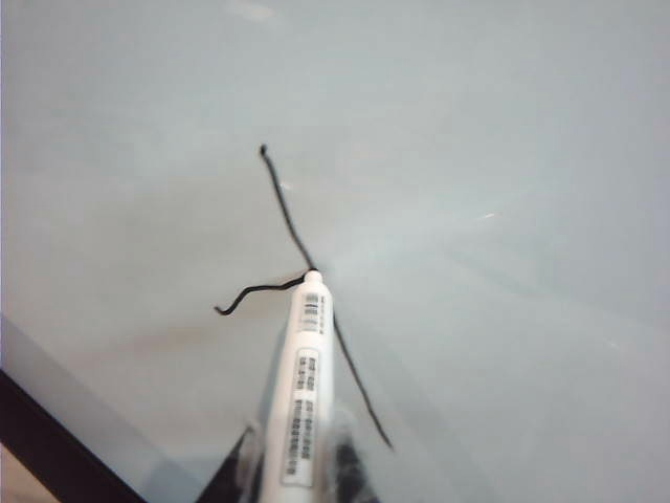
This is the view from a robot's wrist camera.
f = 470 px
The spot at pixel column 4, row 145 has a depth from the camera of 25.3 cm.
